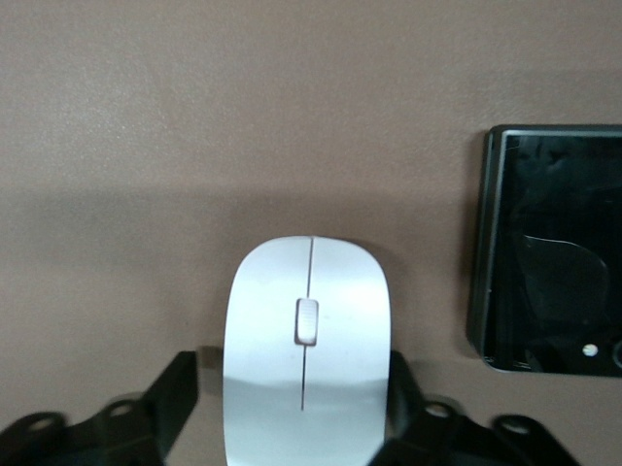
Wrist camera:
If the black phone at 554,252 is struck on the side facing toward the white mouse at 306,340, which way does it get knocked from the camera's view, left or right? Answer in JSON.

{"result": "right"}

In the camera's view, shifting the gripper which way, right or left, would widen the sideways gap to the black phone at 554,252? Answer in JSON.

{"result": "left"}

